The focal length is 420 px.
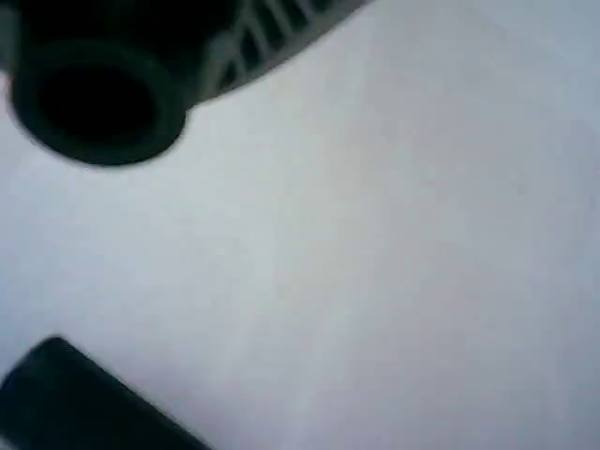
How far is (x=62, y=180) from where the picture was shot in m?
0.200

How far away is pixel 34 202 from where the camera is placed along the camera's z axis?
0.671ft

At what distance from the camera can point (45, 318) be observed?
0.756ft

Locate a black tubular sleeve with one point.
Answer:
[92, 105]
